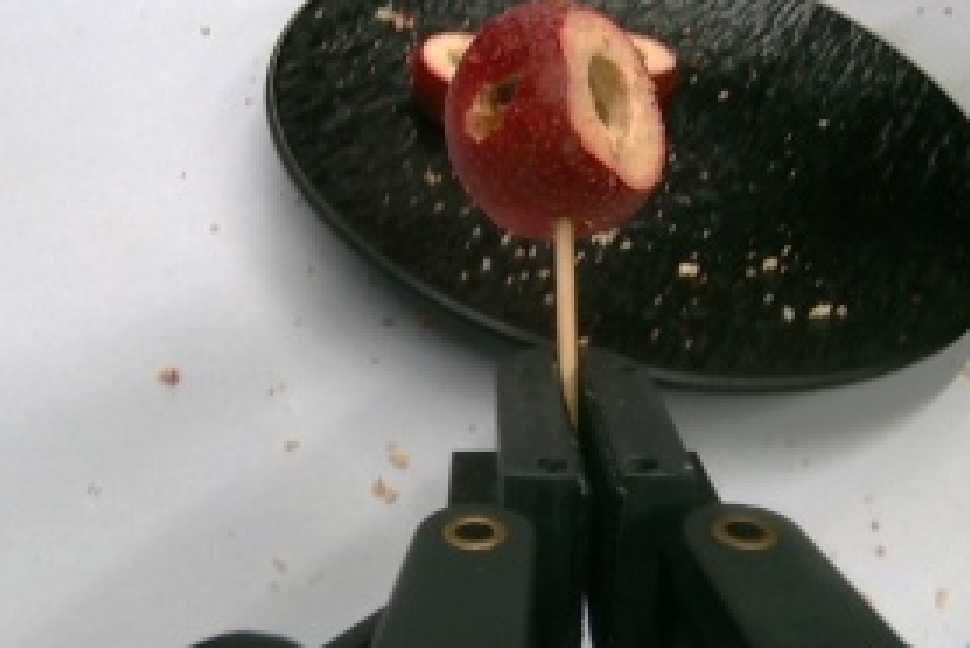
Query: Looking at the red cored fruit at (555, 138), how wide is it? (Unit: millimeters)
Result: Something like 25 millimeters.
